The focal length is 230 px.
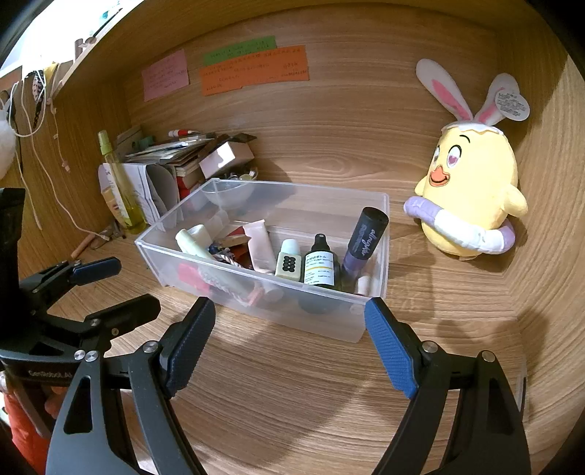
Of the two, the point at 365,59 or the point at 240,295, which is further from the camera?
the point at 365,59

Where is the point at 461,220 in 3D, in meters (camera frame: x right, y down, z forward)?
(0.181, -0.023, 0.184)

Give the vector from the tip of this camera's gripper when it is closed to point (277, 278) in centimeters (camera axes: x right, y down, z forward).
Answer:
(-0.9, -1.0, 3.6)

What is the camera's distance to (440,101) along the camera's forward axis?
0.225m

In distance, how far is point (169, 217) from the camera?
259 mm

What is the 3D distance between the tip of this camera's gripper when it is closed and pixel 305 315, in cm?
6.0

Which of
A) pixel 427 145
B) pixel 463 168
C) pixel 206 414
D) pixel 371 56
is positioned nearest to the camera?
pixel 206 414

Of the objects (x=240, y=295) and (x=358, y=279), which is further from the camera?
(x=358, y=279)

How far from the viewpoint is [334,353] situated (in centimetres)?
18.3

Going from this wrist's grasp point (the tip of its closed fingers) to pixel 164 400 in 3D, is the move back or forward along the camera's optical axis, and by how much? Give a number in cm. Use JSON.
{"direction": "back", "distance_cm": 8.1}

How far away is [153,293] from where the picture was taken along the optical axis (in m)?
0.259

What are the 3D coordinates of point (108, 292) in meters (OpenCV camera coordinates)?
(-0.281, 0.079, 0.262)

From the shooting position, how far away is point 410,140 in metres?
0.296

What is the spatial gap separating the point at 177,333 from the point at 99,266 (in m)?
0.157

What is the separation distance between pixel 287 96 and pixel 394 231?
27.6cm

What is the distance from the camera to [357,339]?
183mm

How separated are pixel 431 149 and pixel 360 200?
0.176 metres

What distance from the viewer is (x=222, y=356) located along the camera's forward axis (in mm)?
189

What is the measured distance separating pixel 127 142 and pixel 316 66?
16.65 inches

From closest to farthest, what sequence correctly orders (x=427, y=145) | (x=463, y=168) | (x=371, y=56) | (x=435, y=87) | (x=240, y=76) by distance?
1. (x=463, y=168)
2. (x=435, y=87)
3. (x=371, y=56)
4. (x=427, y=145)
5. (x=240, y=76)

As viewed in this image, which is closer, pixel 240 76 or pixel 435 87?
pixel 435 87

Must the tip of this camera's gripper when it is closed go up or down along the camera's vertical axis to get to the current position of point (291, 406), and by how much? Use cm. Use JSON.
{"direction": "down", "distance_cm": 9.7}

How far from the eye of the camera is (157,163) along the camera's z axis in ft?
1.007

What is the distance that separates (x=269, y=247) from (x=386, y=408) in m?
0.227

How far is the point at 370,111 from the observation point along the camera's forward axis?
0.962ft

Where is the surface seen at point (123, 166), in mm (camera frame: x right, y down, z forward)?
(-305, -141, 319)

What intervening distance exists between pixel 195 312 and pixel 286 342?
0.419 feet
